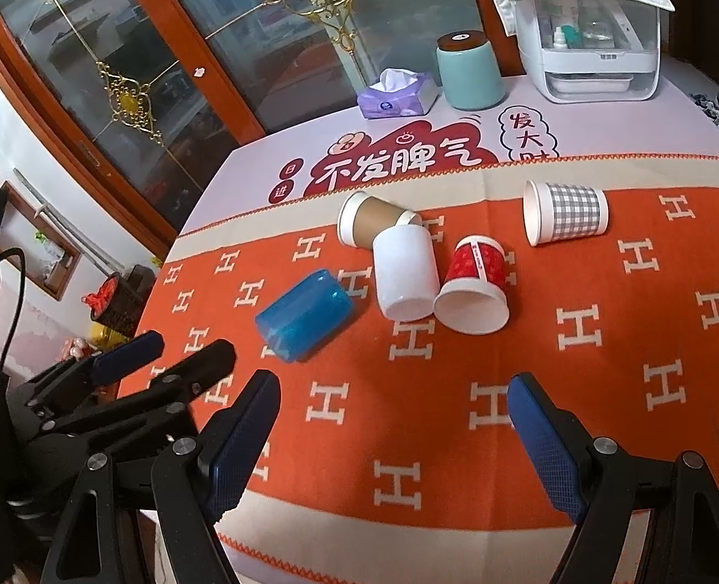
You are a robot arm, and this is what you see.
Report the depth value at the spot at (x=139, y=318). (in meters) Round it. Approximately 1.40 m.
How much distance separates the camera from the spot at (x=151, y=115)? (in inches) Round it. The spot at (x=151, y=115) sits about 32 in away.
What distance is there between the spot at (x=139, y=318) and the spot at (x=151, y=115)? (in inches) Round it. Approximately 38 in.
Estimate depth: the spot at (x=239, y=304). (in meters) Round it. About 0.50 m.
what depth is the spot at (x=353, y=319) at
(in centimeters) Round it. The camera is 40 cm from the spot at (x=353, y=319).
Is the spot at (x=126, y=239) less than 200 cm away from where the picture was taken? yes
